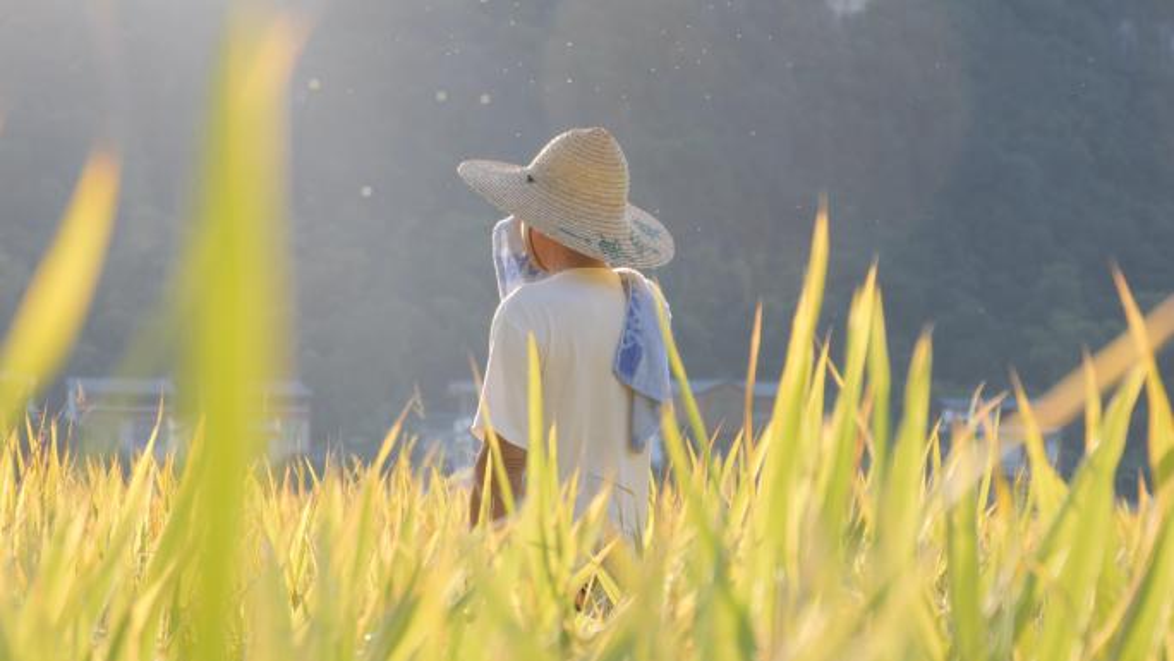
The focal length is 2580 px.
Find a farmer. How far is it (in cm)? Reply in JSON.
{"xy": [575, 321], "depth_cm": 480.3}
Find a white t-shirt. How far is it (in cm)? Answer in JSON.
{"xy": [568, 385], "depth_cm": 485.1}
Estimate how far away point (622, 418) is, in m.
4.900
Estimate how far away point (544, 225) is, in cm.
492.6
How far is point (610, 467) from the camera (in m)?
4.793
